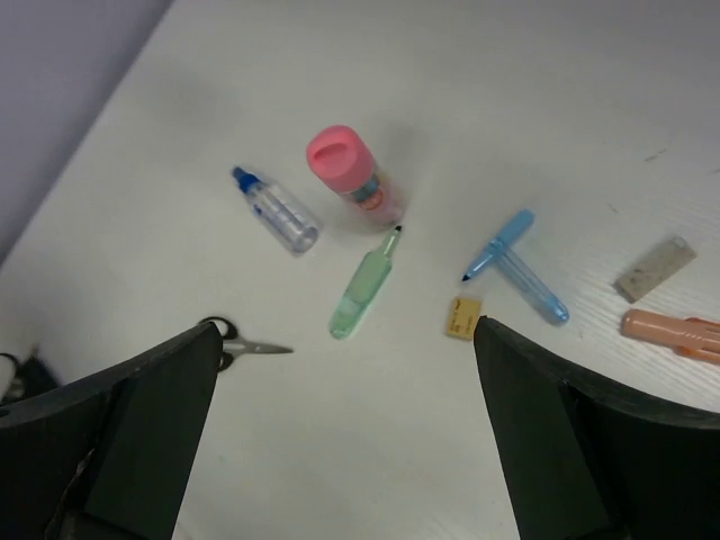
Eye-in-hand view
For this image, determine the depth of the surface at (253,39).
I'd say 0.535 meters.
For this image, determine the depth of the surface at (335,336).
I'd say 0.405 meters.
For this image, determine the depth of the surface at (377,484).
I'd say 0.363 meters.
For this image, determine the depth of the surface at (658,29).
I'd say 0.369 meters.
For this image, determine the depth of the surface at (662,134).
I'd say 0.349 meters.
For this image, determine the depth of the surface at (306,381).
I'd say 0.405 meters.
